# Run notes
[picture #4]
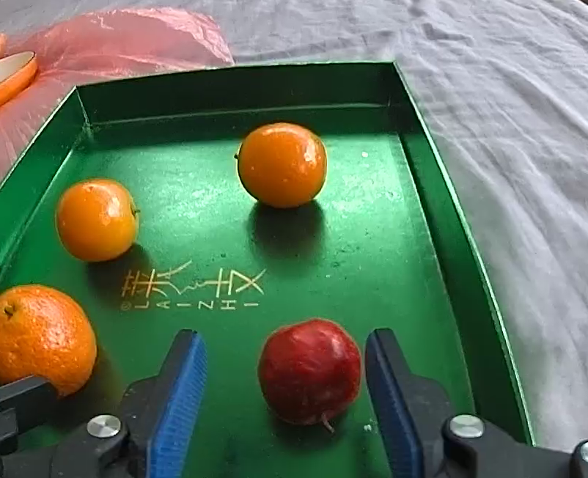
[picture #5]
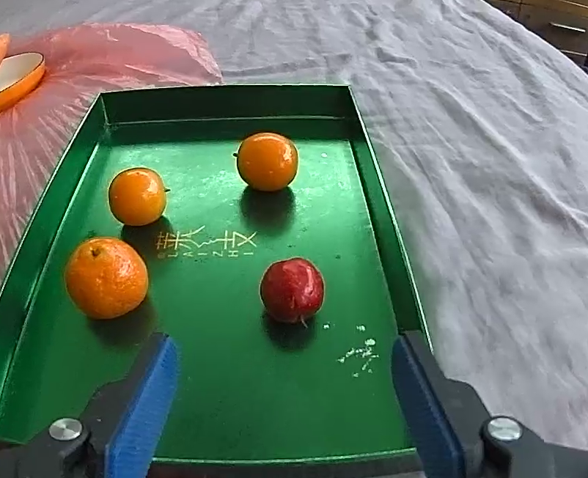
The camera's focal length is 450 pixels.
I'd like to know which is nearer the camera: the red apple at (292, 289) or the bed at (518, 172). red apple
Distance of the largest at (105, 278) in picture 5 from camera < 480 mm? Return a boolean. true
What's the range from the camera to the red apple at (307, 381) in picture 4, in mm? 127
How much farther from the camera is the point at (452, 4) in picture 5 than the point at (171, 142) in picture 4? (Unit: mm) 370
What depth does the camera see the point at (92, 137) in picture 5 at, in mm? 339
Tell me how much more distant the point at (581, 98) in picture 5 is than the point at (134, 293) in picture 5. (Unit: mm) 198
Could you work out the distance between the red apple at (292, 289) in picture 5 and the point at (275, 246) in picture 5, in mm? 60
